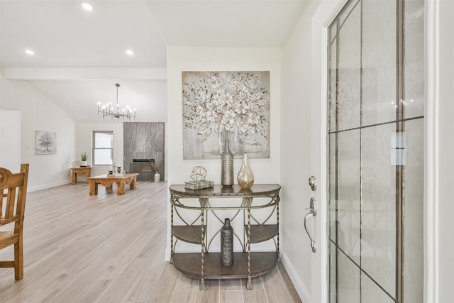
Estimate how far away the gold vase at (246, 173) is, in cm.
216.4
